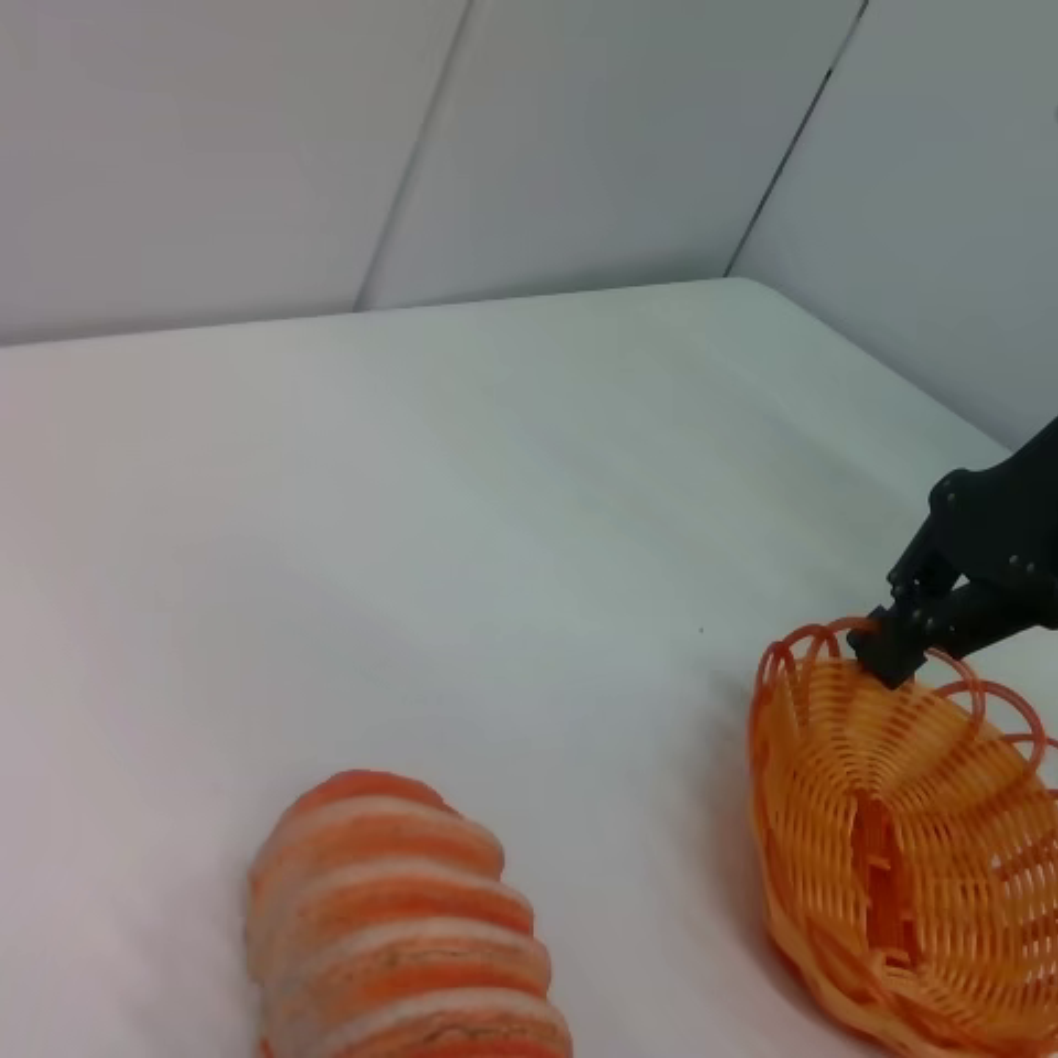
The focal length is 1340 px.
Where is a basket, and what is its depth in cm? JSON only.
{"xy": [929, 880], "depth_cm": 42.0}
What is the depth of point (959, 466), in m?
0.791
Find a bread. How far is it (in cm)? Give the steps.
Location: (397, 929)
Edges: (245, 913), (532, 913)
Apparent size = 532 - 245 = 287 px
Physical size ≈ 6.4 cm
Distance = focal length × physical size / apparent size = 1340 × 6.4 / 287 = 29.9 cm
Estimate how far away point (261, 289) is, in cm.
54.6
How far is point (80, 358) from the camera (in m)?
0.474
